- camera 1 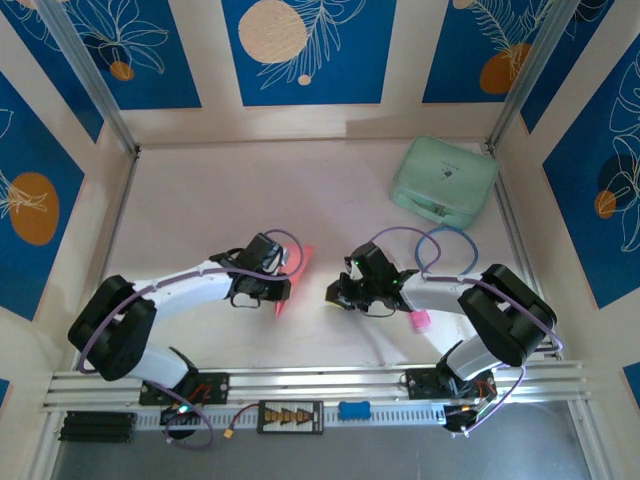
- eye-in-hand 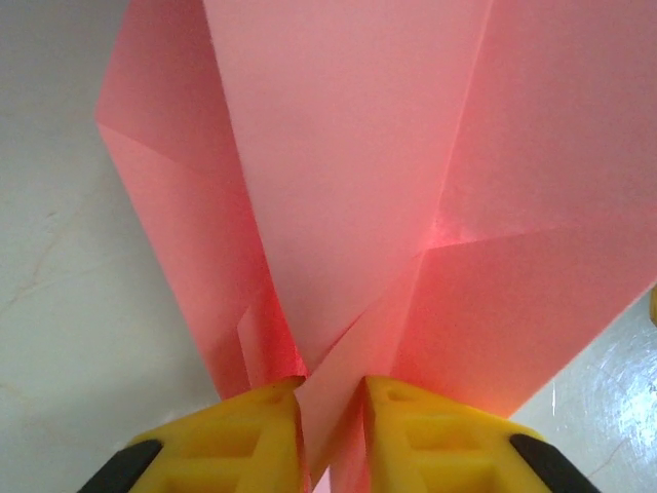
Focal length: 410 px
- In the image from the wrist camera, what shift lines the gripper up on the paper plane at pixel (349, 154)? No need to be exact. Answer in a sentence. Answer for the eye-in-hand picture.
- It needs 2 millimeters to the right and 55 millimeters up.
